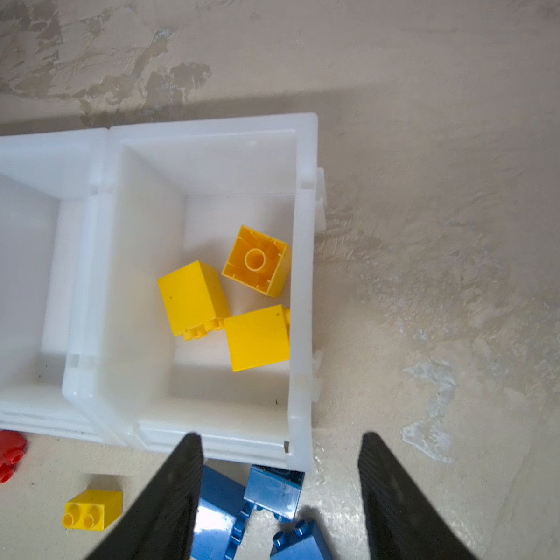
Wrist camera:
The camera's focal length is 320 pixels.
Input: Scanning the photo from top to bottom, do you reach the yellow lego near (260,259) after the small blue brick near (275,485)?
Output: no
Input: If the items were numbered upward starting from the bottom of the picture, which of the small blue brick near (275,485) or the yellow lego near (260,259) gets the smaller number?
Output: the small blue brick
